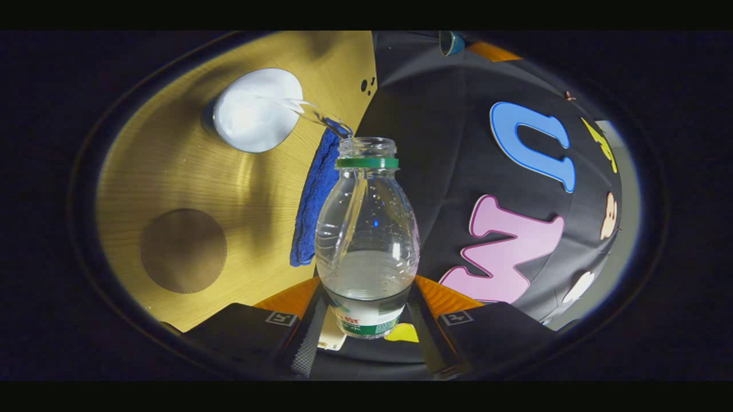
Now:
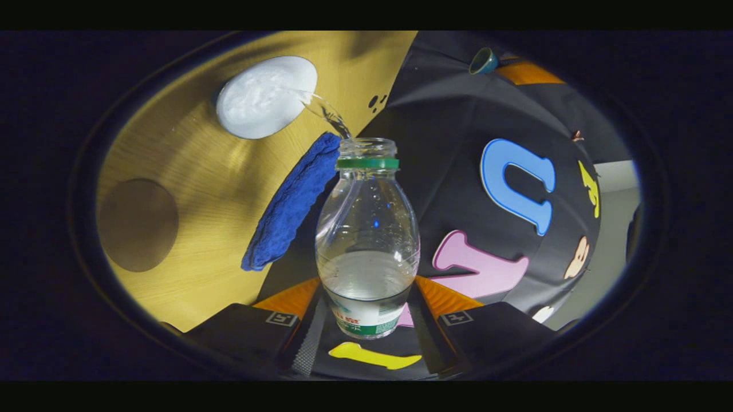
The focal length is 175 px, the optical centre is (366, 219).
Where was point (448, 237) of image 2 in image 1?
[479, 203]
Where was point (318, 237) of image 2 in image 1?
moved
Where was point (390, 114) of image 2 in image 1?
[386, 93]
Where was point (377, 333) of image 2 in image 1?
on the gripper
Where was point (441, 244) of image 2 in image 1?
[474, 210]
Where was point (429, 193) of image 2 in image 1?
[450, 161]
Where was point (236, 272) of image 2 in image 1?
[287, 270]
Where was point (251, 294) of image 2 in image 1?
hidden
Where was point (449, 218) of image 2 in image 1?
[475, 184]
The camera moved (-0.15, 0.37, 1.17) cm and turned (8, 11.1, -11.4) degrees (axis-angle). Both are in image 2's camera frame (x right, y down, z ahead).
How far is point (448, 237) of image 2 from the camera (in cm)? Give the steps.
In image 1: (479, 203)
Lens distortion: too large to triangulate
Depth ≈ 37.9 cm
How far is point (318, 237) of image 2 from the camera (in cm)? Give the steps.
In image 1: it moved, so can't triangulate
Depth ≈ 10.3 cm
